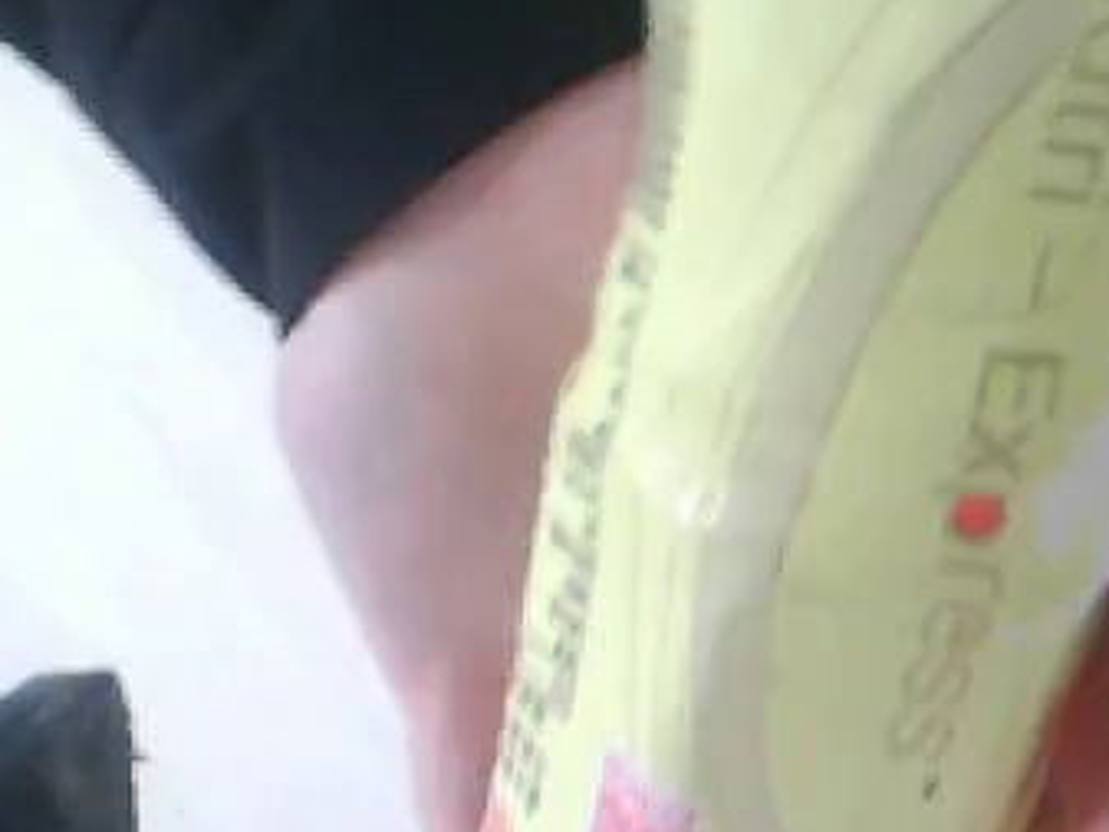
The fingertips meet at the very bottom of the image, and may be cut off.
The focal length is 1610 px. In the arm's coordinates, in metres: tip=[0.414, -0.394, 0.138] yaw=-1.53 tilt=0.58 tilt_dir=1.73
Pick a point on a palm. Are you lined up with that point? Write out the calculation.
Palm: at (429, 478)
Where the gripper would land: (855, 612)
Error right in the image: about -0.072 m
Error up in the image: about -0.019 m (measured parallel to the ground, though from here the point appears above the landing spot)
Image right, in the arm's axes = (cos(yaw), sin(yaw)) = (cos(-1.53), sin(-1.53)) = (0.041, -0.999)
Image up, in the arm's axes = (-sin(yaw), cos(yaw)) = (0.999, 0.041)
Move = error right * image right + error up * image up = -0.072 * (0.041, -0.999) + (-0.019) * (0.999, 0.041) = (-0.022, 0.071) m
New position = tip + move = (0.414, -0.394) + (-0.022, 0.071) = (0.392, -0.323) m
Length of the move = sqrt((-0.022)^2 + 0.071^2) = 0.074 m
Lined up (within 0.02 m)? 0.074 >= 0.02, so no
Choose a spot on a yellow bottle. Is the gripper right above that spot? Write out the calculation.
Yellow bottle: at (886, 508)
Where the gripper would land: (855, 612)
Error right in the image: about 0.001 m
Error up in the image: about 0.011 m
Image right, in the arm's axes = (cos(yaw), sin(yaw)) = (cos(-1.53), sin(-1.53)) = (0.041, -0.999)
Image up, in the arm's axes = (-sin(yaw), cos(yaw)) = (0.999, 0.041)
Move = error right * image right + error up * image up = 0.001 * (0.041, -0.999) + 0.011 * (0.999, 0.041) = (0.011, -0.001) m
New position = tip + move = (0.414, -0.394) + (0.011, -0.001) = (0.425, -0.395) m
Length of the move = sqrt(0.011^2 + (-0.001)^2) = 0.011 m
Lined up (within 0.02 m)? 0.011 < 0.02, so yes
